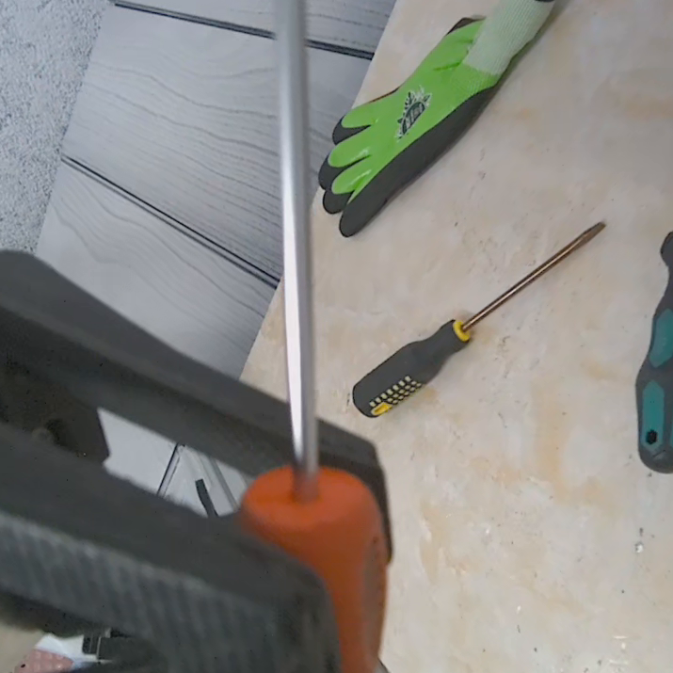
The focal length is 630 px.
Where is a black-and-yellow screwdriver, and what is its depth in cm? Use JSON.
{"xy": [403, 374], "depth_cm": 41.0}
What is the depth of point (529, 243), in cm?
37.4
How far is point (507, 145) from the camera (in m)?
0.41
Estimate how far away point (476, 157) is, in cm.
42.7
